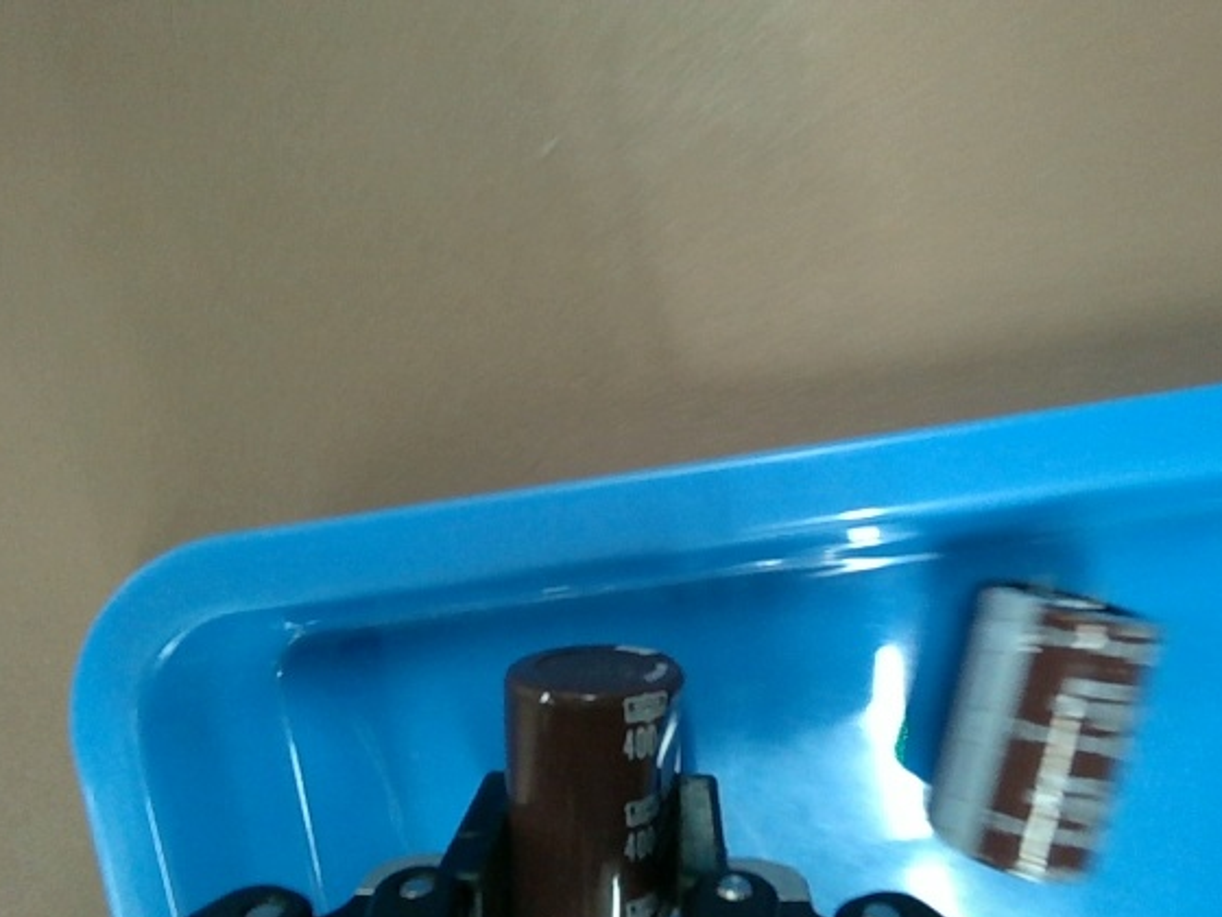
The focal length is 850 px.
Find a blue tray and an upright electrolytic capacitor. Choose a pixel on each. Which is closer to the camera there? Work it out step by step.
Blue tray: at (186, 656), depth ≈ 14.8 cm
Upright electrolytic capacitor: at (594, 754), depth ≈ 12.6 cm
Compare the depths: 12.6 < 14.8
Answer: upright electrolytic capacitor
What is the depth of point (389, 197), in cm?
16.4
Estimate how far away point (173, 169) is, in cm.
16.7
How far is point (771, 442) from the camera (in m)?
0.17
